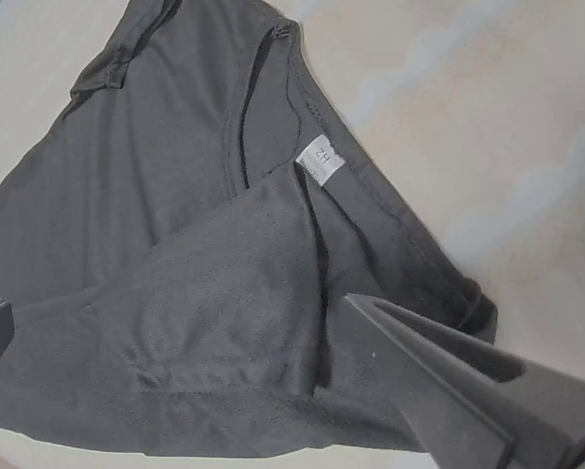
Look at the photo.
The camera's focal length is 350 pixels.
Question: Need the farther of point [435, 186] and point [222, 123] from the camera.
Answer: point [222, 123]

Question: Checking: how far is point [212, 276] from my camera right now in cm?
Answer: 19.3 cm

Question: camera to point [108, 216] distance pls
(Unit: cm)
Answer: 24.9 cm

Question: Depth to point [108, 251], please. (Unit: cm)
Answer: 24.3 cm

